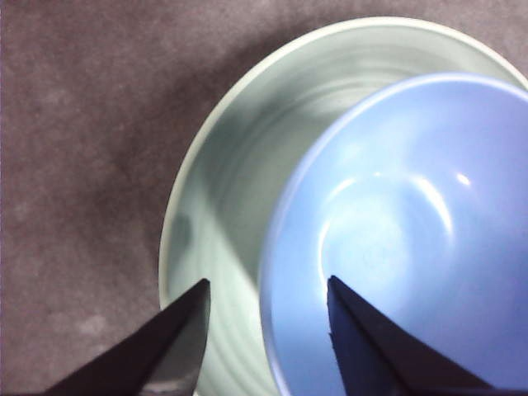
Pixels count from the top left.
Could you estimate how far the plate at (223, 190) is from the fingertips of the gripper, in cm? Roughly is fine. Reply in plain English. Measured from the fingertips, the plate at (223, 190) is 5cm away.
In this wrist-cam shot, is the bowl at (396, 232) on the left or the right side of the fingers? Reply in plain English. For alignment with the bowl at (396, 232), the direction of travel is right.
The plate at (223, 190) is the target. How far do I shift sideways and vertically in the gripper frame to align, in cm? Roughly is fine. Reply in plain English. In the tool frame, pointing the fingers straight at the plate at (223, 190) calls for a shift of 2cm to the left and 2cm up.
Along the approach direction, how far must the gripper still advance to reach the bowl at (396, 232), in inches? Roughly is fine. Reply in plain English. Ignoring sideways offset, the bowl at (396, 232) is ahead of the fingertips along the gripper's axis by 2in.
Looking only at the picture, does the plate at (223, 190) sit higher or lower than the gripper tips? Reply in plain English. In the picture, the plate at (223, 190) appears higher than the gripper tips.
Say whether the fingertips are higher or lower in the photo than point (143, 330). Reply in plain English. The fingertips are higher in the photo.
